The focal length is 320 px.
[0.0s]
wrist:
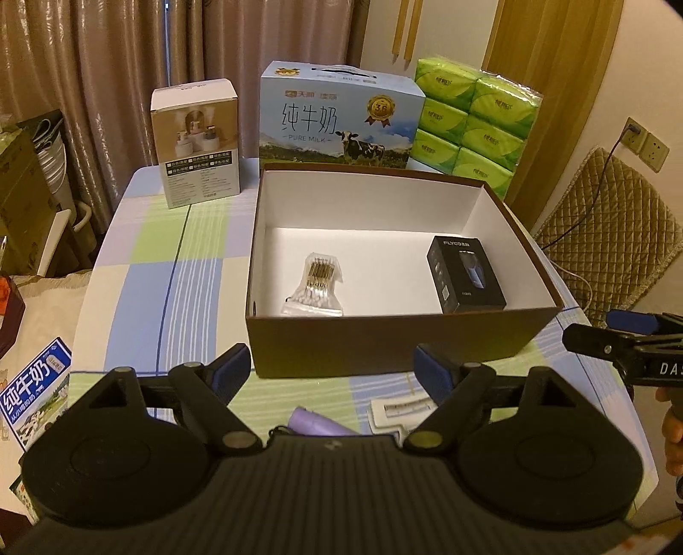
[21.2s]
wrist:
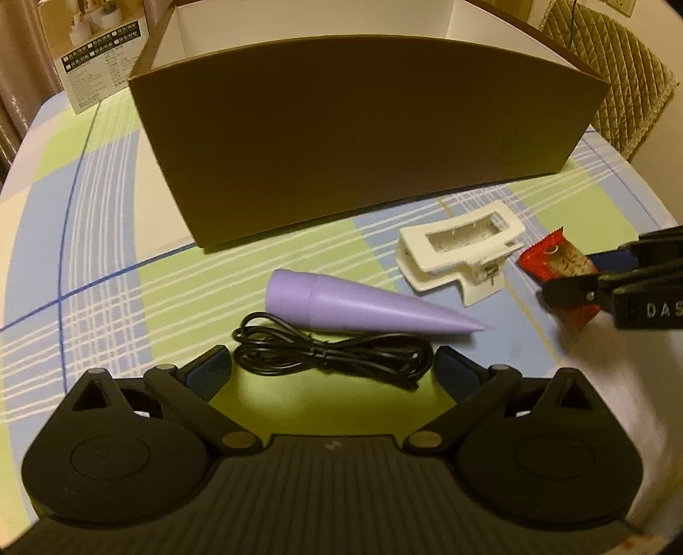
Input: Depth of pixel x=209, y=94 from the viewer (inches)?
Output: Pixel x=209, y=94 has a depth from the camera of 4.1 inches.
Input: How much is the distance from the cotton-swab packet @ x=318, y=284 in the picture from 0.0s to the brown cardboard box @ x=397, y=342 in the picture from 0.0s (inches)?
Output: The straight-line distance between the cotton-swab packet @ x=318, y=284 in the picture from 0.0s and the brown cardboard box @ x=397, y=342 in the picture from 0.0s is 5.6 inches.
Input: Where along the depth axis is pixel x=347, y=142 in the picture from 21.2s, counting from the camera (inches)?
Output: The camera is separated from pixel x=347, y=142 in the picture from 21.2s by 6.1 inches.
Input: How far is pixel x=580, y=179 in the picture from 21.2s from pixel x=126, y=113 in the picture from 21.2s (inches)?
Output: Straight-line distance, pixel x=580, y=179 in the picture from 21.2s to pixel x=126, y=113 in the picture from 21.2s: 20.1 inches.
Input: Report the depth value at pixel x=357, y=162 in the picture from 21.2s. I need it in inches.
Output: Measured from the camera, pixel x=357, y=162 in the picture from 21.2s is 6.7 inches away.
